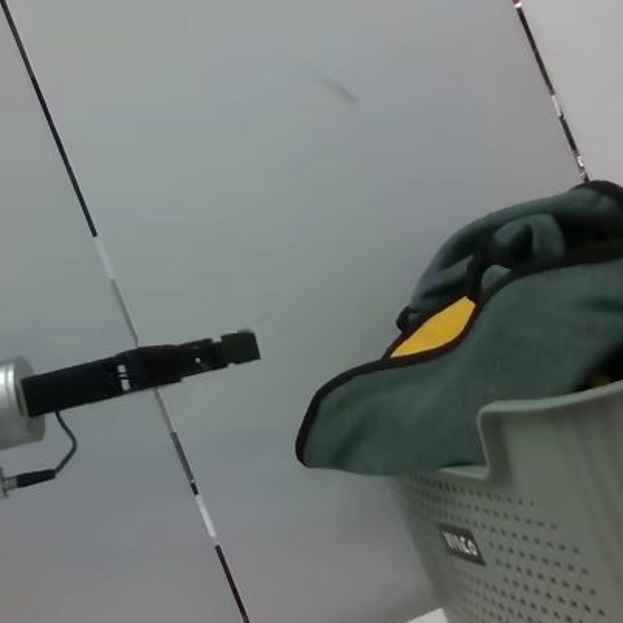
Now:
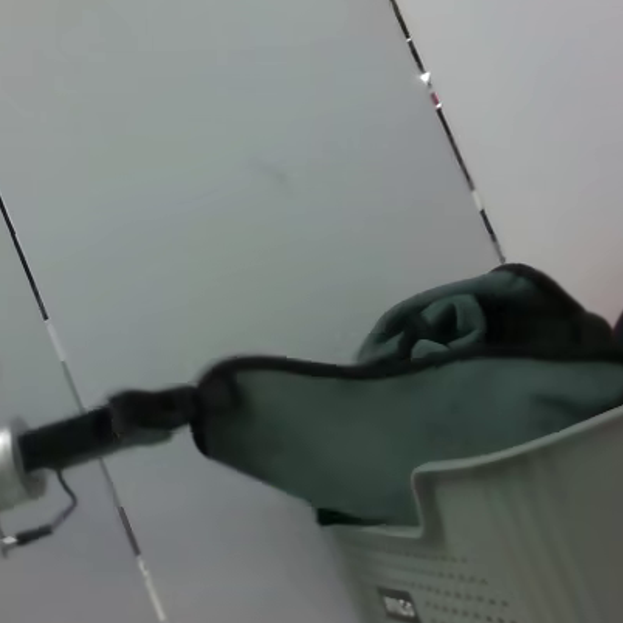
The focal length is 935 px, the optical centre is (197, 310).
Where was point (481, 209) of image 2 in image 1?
[560, 116]
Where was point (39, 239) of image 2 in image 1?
[88, 154]
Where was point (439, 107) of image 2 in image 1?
[519, 6]
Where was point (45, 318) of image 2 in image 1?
[94, 235]
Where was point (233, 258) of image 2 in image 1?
[291, 174]
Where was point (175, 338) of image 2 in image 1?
[230, 259]
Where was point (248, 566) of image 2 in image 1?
[303, 493]
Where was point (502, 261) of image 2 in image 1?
[585, 178]
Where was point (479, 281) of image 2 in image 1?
[559, 199]
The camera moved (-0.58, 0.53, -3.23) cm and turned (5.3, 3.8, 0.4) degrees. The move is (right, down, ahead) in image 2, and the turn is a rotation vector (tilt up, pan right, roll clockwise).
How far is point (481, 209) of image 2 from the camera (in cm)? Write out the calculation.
Same point in image 1: (560, 116)
Lens distortion: small
With the camera's turn undone = (560, 116) rotated by (-5.3, -3.8, -0.4) degrees = (485, 206)
Parallax in x = 485 - 481 = 4 px, too small to triangulate
Depth ≈ 81.1 cm
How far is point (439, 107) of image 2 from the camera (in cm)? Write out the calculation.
Same point in image 1: (519, 6)
Lens distortion: small
With the camera's turn undone = (519, 6) rotated by (-5.3, -3.8, -0.4) degrees = (442, 102)
Parallax in y = 102 - 107 = -5 px, too small to triangulate
Depth ≈ 81.2 cm
